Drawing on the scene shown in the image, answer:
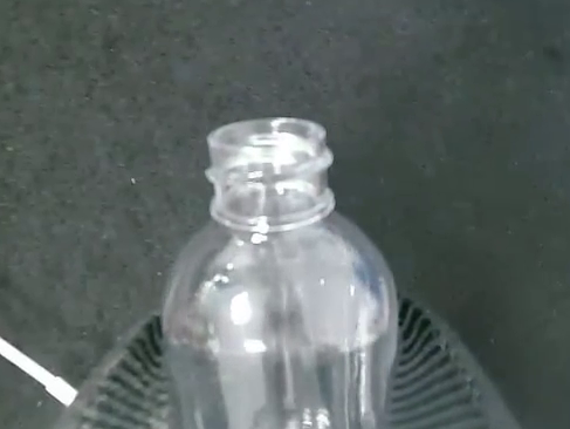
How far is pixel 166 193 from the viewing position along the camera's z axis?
0.571 feet

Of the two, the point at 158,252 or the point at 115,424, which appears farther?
the point at 158,252

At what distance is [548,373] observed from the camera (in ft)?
0.568

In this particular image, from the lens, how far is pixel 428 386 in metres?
0.094

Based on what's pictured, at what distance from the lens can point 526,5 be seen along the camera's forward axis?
0.183 m

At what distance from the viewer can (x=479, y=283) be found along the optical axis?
0.176 m

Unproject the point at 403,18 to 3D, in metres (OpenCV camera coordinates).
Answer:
(0.040, -0.067, 0.182)

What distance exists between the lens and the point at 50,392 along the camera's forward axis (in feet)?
0.542

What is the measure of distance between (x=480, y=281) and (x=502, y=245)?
15mm

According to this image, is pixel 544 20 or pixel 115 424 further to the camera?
pixel 544 20

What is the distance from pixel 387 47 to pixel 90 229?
0.114m

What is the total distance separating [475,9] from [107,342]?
0.164 meters

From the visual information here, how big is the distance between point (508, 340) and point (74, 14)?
178mm

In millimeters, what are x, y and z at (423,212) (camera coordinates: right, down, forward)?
(47, -1, 177)

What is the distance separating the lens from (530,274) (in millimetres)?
176

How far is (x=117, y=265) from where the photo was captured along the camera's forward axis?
0.171m

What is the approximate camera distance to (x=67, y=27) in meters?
0.177

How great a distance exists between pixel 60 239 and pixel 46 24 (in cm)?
6.9

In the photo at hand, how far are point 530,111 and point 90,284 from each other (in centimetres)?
15.6

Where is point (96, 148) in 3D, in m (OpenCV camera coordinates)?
(-0.060, -0.021, 0.174)

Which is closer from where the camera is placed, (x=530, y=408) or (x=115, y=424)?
(x=115, y=424)
